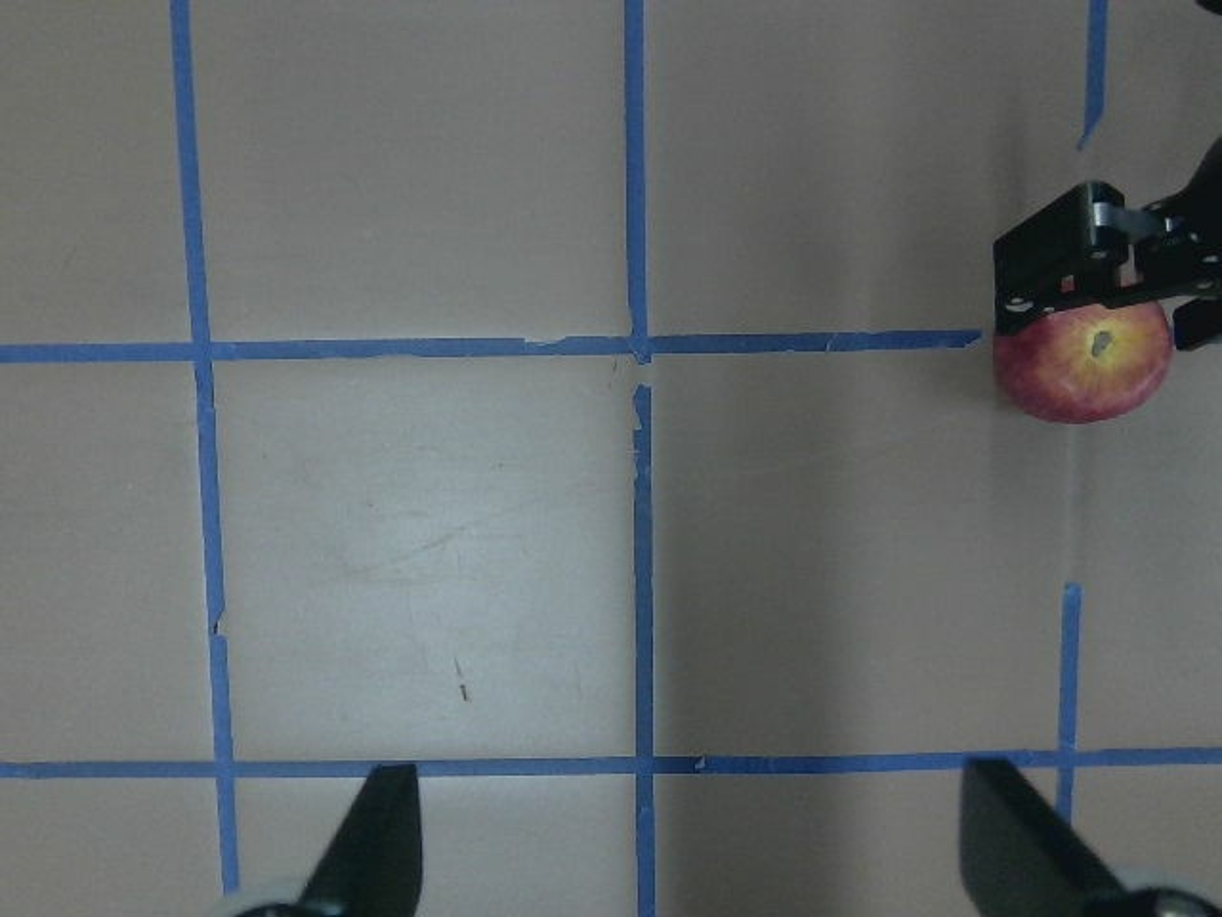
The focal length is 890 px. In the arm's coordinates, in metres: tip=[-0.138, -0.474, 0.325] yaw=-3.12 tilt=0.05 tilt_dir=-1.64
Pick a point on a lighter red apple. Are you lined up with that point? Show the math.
Lighter red apple: pixel (1083, 363)
Where the gripper would land: (641, 529)
Gap right in the picture ~ 0.210 m
Gap up in the picture ~ 0.083 m
Picture right, in the arm's axes = (cos(yaw), sin(yaw)) = (cos(-3.12), sin(-3.12)) = (-1.000, -0.022)
Picture up, in the arm's axes = (-sin(yaw), cos(yaw)) = (0.022, -1.000)
Move = gap right * picture right + gap up * picture up = 0.210 * (-1.000, -0.022) + 0.083 * (0.022, -1.000) = (-0.208, -0.088) m
New position = tip + move = (-0.138, -0.474) + (-0.208, -0.088) = (-0.346, -0.562) m
Length of the move = sqrt((-0.208)**2 + (-0.088)**2) = 0.226 m
Lined up (within 0.02 m)? 0.226 >= 0.02, so no
